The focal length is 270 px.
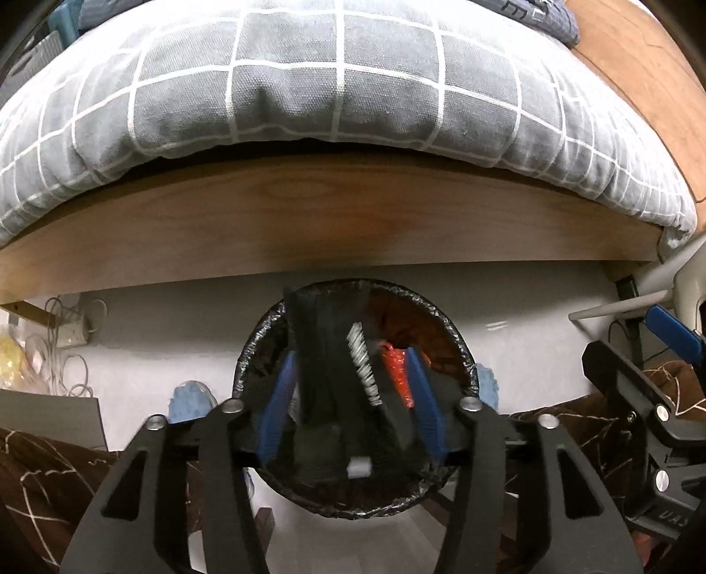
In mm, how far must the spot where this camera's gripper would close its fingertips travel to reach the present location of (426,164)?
136

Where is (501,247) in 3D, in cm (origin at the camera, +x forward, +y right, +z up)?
(30.8, 19.4, 5.5)

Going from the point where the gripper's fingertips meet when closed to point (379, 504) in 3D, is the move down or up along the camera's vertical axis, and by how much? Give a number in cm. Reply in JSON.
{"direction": "down", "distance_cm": 20.5}

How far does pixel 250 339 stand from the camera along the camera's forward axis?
0.277 m

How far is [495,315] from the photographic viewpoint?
600mm

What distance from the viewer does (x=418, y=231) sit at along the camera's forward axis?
0.831ft

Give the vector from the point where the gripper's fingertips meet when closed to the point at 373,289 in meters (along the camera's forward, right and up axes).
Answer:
(0.181, 0.028, 0.035)

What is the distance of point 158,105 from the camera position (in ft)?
0.242

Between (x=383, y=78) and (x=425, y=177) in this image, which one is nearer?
(x=383, y=78)

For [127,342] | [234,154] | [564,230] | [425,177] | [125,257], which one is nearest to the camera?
[234,154]

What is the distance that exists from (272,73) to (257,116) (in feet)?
0.068

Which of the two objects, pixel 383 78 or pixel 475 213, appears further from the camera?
pixel 475 213

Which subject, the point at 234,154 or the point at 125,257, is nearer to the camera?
the point at 234,154

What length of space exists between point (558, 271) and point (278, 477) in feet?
2.963

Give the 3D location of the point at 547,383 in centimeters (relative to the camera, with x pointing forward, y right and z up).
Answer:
(57.0, 54.3, -25.7)

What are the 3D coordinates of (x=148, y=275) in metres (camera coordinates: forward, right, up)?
(0.259, -0.241, 0.017)

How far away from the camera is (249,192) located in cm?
16.9

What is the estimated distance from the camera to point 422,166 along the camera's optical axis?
166 mm

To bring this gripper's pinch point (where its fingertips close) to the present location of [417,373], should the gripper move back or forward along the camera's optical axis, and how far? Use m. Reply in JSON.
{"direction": "back", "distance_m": 0.030}

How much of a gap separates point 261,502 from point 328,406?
1.718 ft

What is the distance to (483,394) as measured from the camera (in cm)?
48.7

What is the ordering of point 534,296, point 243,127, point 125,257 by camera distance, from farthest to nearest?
point 534,296, point 125,257, point 243,127

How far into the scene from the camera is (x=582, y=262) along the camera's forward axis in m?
0.717

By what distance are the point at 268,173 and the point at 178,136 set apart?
73mm

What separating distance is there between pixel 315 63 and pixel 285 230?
15.3 cm

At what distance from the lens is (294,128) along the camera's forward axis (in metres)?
0.105

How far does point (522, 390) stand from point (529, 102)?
668mm
